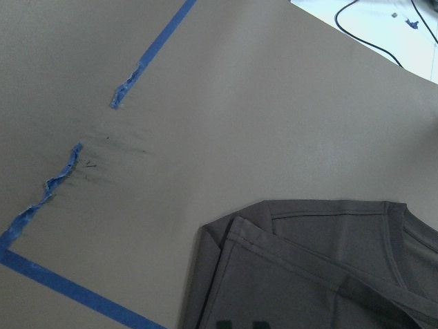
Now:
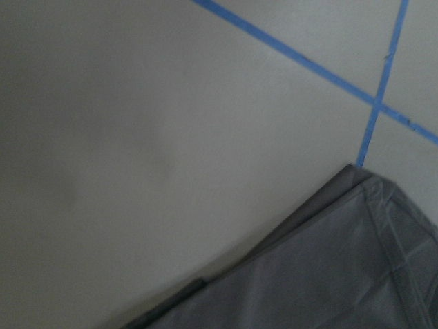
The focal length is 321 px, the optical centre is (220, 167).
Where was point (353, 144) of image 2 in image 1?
out of view
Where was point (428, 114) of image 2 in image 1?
out of view
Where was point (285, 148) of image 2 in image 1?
out of view
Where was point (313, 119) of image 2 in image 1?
out of view
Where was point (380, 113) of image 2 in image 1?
out of view
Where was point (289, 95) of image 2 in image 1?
out of view
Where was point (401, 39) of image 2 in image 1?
out of view
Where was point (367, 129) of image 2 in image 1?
out of view
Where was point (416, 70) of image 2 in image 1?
out of view
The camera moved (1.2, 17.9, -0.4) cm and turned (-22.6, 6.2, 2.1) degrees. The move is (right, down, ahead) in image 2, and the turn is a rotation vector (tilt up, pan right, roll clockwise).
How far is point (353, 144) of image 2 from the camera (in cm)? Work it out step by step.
Same point in image 1: out of view, so can't triangulate
Estimated depth: about 34.3 cm
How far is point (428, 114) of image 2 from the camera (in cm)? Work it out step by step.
Same point in image 1: out of view, so can't triangulate
Estimated depth: about 38.7 cm
